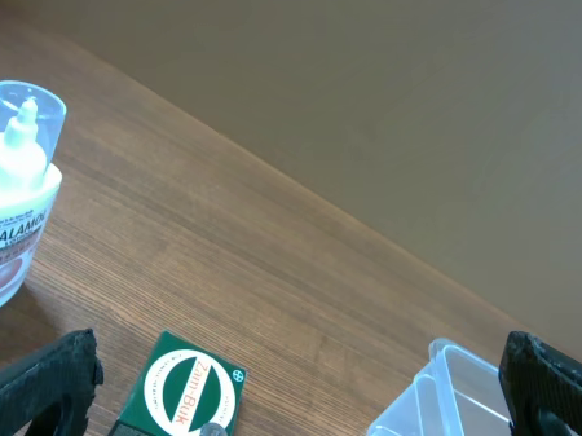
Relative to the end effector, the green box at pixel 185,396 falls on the left.
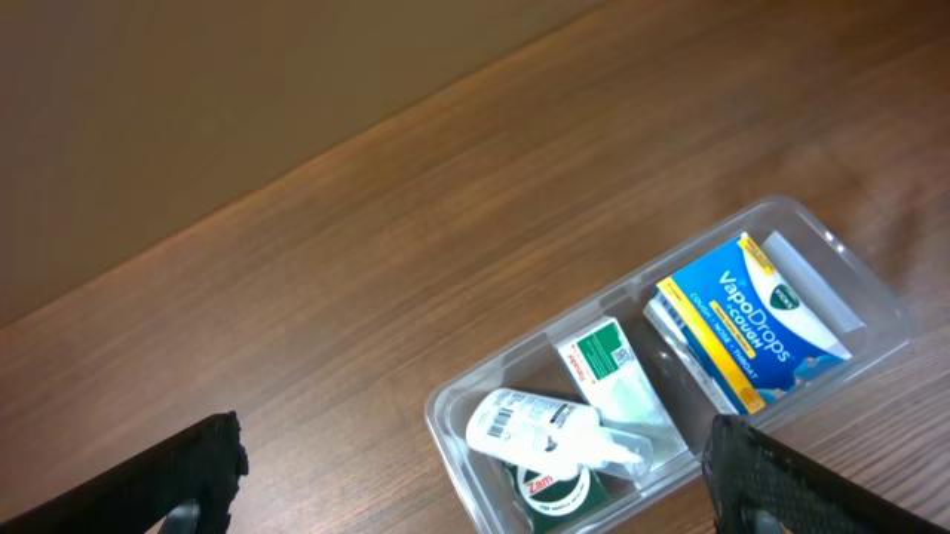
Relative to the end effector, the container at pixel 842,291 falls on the right.
